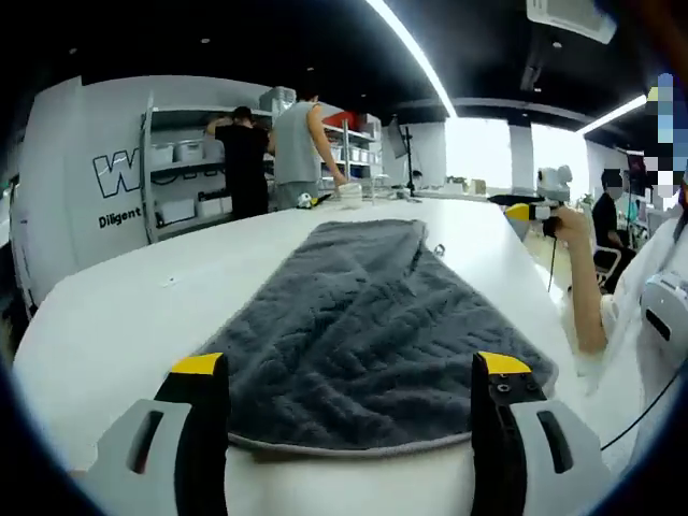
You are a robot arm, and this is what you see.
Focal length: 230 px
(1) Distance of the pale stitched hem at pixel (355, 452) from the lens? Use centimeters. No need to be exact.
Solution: Looks like 9 centimeters.
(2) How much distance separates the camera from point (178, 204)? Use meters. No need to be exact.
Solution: Close to 1.75 meters.
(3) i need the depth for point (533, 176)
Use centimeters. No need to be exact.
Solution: Its depth is about 426 centimeters.
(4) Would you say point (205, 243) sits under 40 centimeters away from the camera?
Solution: No.
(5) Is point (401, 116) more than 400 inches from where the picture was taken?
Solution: No.
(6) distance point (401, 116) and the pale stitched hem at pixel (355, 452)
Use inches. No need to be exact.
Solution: Just about 263 inches.
